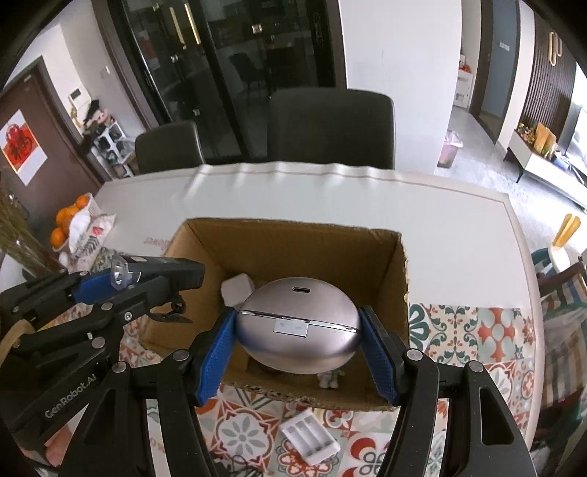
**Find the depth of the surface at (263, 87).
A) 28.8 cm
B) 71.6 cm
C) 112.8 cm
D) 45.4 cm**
C) 112.8 cm

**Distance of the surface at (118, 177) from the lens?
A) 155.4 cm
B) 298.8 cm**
A) 155.4 cm

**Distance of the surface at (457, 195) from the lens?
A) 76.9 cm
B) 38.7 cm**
B) 38.7 cm

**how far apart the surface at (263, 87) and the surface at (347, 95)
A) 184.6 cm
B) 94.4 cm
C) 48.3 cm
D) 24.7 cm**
B) 94.4 cm

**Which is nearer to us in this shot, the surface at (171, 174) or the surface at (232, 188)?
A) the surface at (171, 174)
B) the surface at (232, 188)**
B) the surface at (232, 188)

